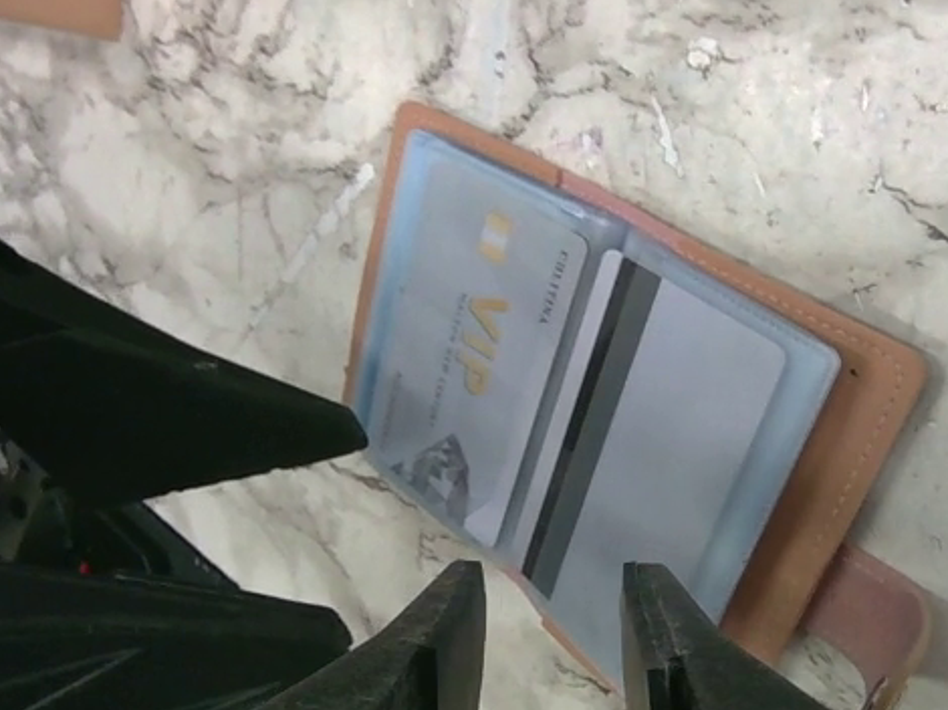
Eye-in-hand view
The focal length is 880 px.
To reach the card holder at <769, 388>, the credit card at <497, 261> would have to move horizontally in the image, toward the right.
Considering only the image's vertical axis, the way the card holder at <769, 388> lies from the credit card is down.
